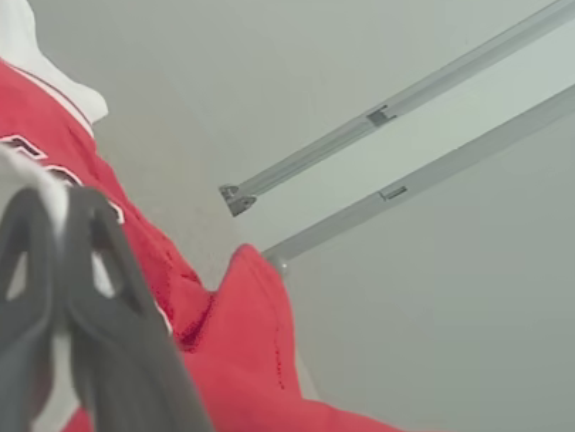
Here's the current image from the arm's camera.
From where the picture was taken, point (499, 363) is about 110.2 centimeters away.
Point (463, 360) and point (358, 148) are 32.5 centimeters apart.
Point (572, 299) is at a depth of 108.1 centimeters.
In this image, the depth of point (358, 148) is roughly 115.0 centimeters.
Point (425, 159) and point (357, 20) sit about 24.2 centimeters from each other.
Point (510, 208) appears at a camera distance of 109.5 centimeters.
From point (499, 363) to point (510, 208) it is 21.0 centimeters.
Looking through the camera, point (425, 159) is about 112.3 centimeters away.
